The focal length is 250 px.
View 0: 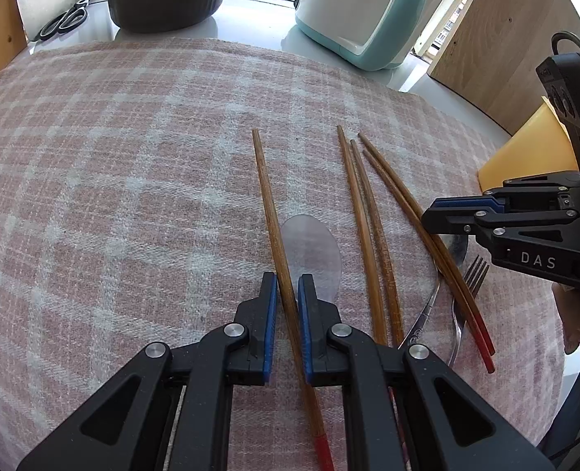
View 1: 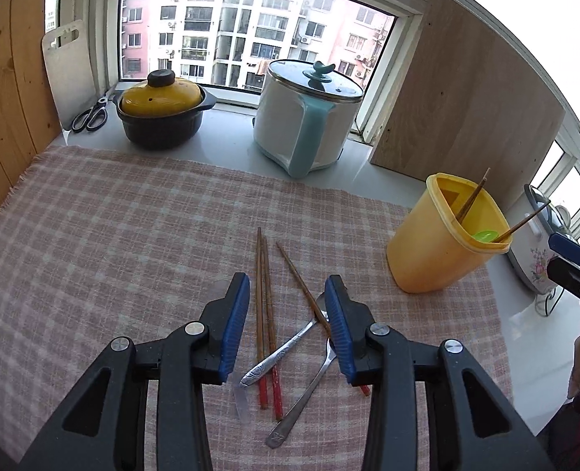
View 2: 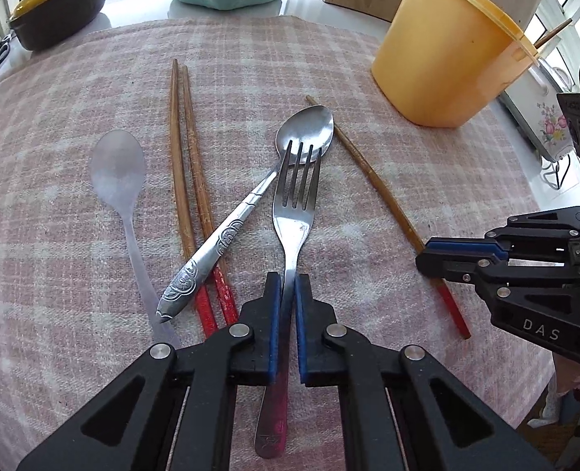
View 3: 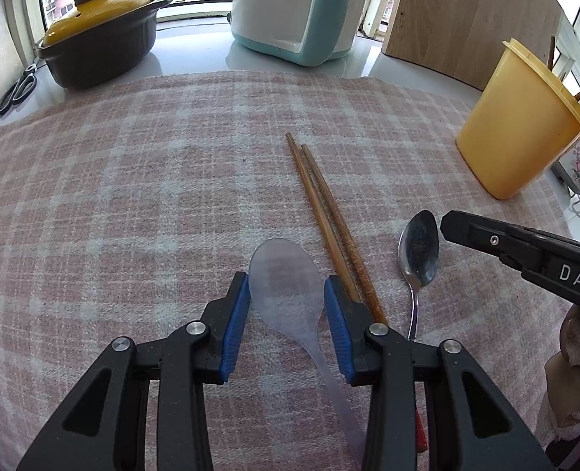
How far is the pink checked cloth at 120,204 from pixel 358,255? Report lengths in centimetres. 14.7 centimetres.
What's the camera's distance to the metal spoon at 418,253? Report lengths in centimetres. 14.3 centimetres.
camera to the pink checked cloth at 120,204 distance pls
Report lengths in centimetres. 13.3 centimetres.
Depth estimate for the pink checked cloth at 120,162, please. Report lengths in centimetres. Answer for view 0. 12.7 centimetres.
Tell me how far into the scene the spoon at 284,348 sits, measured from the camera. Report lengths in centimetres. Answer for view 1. 24.3 centimetres.
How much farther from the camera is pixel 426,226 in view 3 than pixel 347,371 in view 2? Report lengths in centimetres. 8.6 centimetres.
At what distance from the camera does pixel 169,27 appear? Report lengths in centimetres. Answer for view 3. 27.2 centimetres.
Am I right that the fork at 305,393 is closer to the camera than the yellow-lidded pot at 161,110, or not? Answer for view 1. Yep.
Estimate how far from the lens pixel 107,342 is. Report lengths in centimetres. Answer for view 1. 19.6 centimetres.
